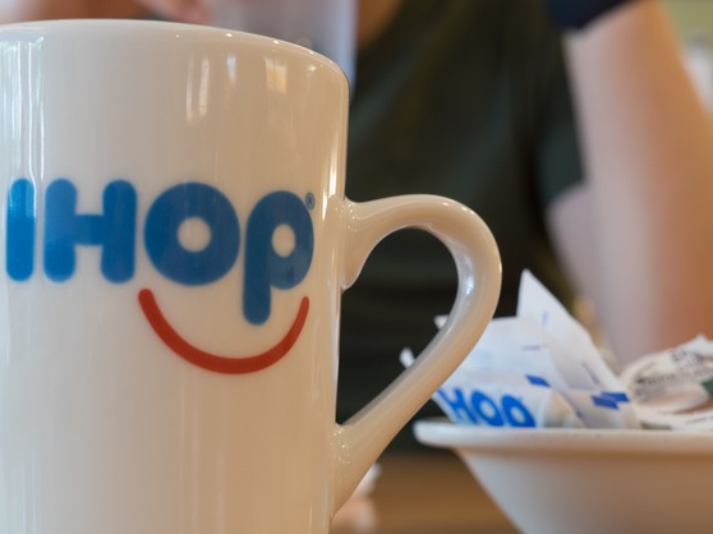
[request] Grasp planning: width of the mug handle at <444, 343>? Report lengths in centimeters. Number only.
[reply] 3.3
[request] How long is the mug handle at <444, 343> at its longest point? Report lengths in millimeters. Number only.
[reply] 75
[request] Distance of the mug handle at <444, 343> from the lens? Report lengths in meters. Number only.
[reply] 0.378
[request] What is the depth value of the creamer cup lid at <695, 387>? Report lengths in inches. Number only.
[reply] 16.8
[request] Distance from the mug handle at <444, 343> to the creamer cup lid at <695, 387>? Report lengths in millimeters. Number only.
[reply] 84
